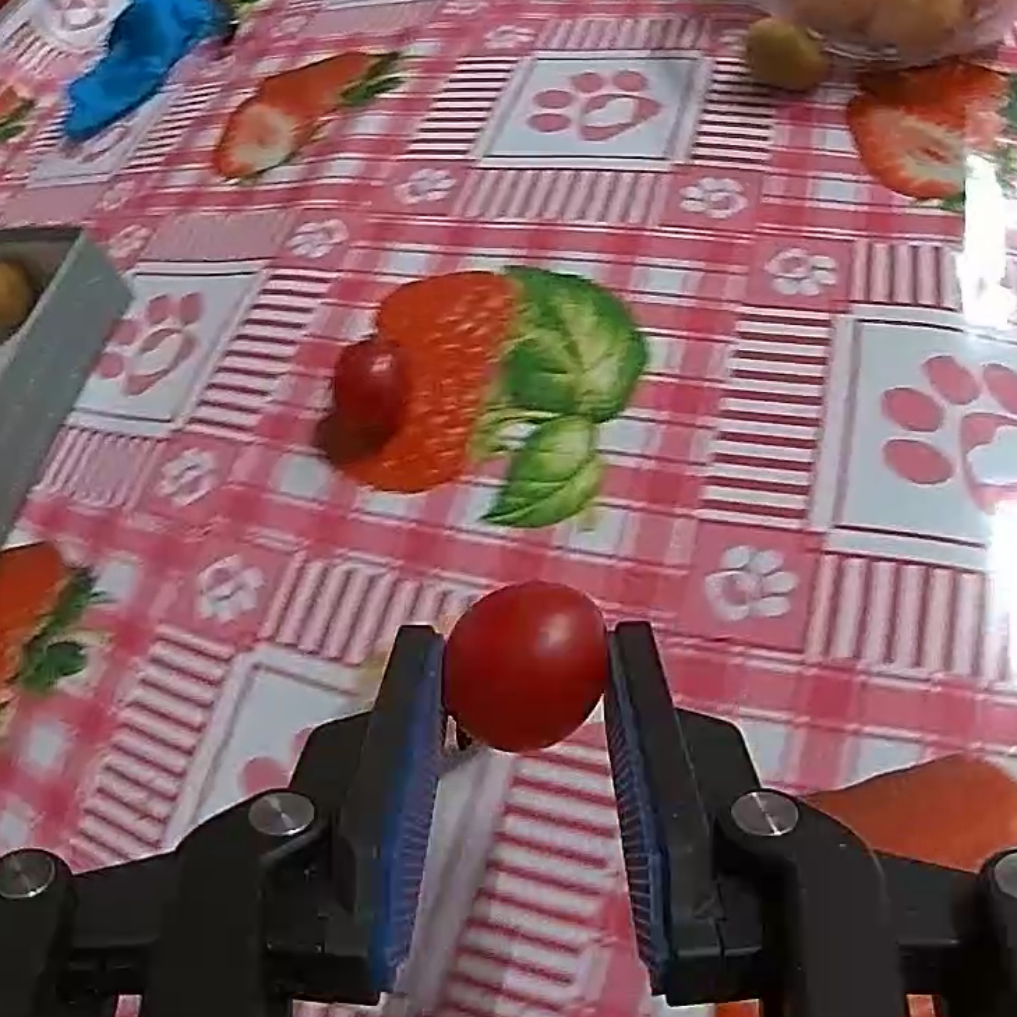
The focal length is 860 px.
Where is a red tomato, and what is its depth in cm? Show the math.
Location: (528, 654)
Edge pixels: (526, 582), (526, 751)
Apparent size = 751 - 582 = 169 px
True size: about 2.4 cm
Distance from the camera = focal length * true size / apparent size = 860 * 2.4 / 169 = 12.2 cm
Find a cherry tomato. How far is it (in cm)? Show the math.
Location: (373, 371)
Edge pixels: (370, 338), (370, 442)
Apparent size = 442 - 338 = 104 px
True size: about 2.7 cm
Distance from the camera = focal length * true size / apparent size = 860 * 2.7 / 104 = 22.3 cm
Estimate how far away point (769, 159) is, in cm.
25.6
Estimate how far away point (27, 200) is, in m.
0.364
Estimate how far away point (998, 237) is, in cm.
21.9
